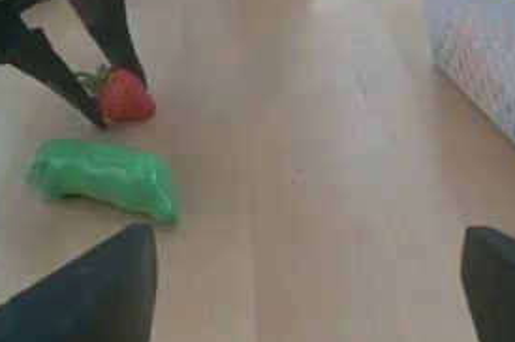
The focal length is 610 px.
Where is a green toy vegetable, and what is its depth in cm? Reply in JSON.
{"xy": [104, 171], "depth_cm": 29.8}
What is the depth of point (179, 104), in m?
0.37
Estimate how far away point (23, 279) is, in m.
0.29
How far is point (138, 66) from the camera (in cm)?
36.9
